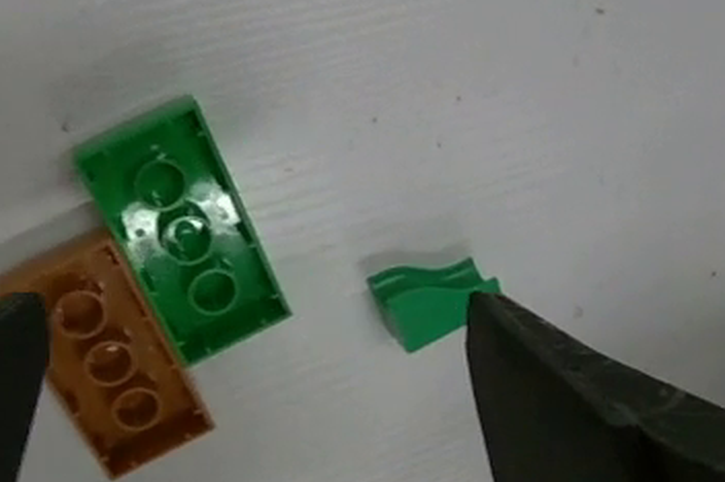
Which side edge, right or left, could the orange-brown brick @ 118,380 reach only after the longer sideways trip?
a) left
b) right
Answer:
b) right
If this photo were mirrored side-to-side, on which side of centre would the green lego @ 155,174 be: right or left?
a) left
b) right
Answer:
b) right
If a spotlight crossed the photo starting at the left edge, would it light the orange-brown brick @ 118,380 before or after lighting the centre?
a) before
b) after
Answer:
a) before
